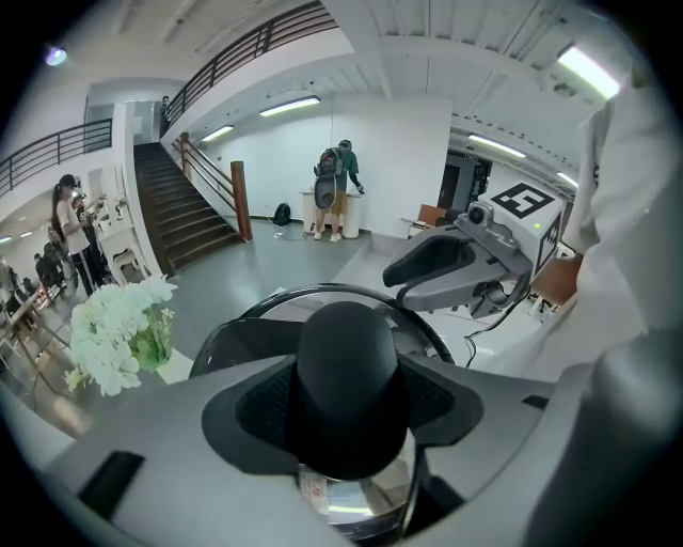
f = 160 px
Give me the range from the camera to the spot at pixel <371, 166>. In meters, please. Roughly is fine. Answer in JSON.

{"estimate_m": 2.4}

Say which is more distant from the camera: the spot at pixel <260, 152> or the spot at pixel <450, 281>. Answer in JSON.

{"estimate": "spot at pixel <260, 152>"}

depth from camera for the spot at pixel <417, 222>
In meters, please. Roughly is fine. Answer in JSON.

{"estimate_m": 2.3}

Tell me how far it is between the spot at pixel <260, 152> and the spot at pixel <417, 222>. In meters, please. Roughly is fine. Answer in JSON.

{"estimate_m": 3.6}

